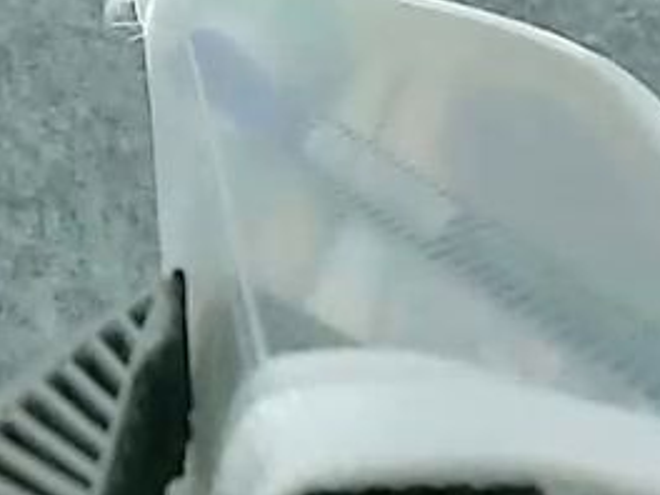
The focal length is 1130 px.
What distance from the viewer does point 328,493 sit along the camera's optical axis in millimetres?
99

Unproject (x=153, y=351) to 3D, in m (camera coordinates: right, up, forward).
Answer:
(-0.018, -0.011, 0.118)

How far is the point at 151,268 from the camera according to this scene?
0.267 meters

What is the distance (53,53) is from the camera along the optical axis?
277 millimetres

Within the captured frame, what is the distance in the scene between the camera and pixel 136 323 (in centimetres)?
12.5

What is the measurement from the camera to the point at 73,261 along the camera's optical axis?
263 mm

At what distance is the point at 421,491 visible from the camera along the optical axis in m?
0.099

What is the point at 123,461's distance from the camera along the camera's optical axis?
102mm

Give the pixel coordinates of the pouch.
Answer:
[566,283]

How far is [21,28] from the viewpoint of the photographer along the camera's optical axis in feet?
0.911

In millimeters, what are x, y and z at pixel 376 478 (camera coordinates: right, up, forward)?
(4, -20, 98)
